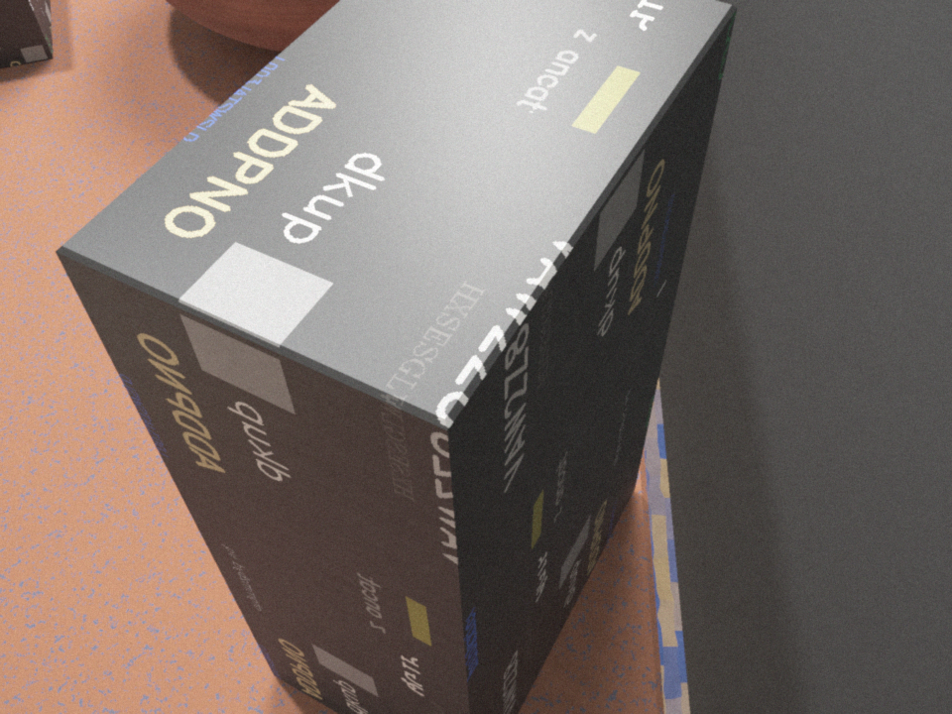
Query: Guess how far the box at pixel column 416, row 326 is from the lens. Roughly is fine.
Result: The camera is 119 millimetres from the box at pixel column 416, row 326.
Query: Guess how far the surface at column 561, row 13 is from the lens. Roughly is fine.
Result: The camera is 161 millimetres from the surface at column 561, row 13.
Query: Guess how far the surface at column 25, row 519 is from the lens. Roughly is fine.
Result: The camera is 286 millimetres from the surface at column 25, row 519.
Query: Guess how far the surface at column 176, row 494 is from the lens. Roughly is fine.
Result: The camera is 290 millimetres from the surface at column 176, row 494.
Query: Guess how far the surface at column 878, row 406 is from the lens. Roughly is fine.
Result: The camera is 509 millimetres from the surface at column 878, row 406.
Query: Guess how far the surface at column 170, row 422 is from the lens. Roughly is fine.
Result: The camera is 155 millimetres from the surface at column 170, row 422.
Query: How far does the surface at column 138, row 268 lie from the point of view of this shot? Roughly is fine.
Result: It's about 126 millimetres away.
